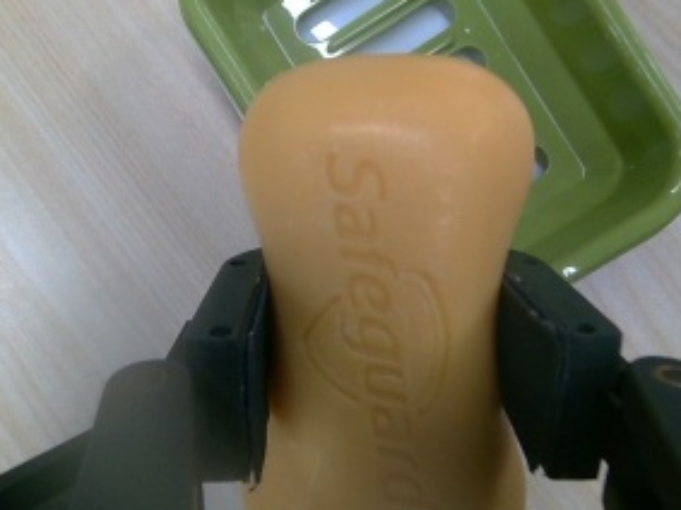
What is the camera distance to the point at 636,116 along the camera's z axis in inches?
5.29

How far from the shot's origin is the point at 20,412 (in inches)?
7.02

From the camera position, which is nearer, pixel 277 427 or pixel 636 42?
pixel 277 427

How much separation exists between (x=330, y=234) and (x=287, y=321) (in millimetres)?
16

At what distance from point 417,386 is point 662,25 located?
0.498ft

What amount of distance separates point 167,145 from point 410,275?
12.7cm

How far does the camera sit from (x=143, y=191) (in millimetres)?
173

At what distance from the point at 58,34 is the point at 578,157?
17.2 centimetres

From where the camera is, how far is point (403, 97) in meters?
0.072

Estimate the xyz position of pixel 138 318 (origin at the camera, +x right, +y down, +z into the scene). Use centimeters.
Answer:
(-6.8, 2.1, 17.4)

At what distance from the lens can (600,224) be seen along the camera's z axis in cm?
13.4

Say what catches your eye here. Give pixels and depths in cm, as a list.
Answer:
- green soap dish (602, 114): 14.4 cm

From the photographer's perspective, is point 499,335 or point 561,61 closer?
point 499,335

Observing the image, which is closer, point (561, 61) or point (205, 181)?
point (561, 61)

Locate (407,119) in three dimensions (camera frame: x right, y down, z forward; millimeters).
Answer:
(9, -18, 71)

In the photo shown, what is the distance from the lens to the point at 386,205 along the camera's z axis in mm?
71

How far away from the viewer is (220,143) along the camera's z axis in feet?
0.560

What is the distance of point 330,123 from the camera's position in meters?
0.071
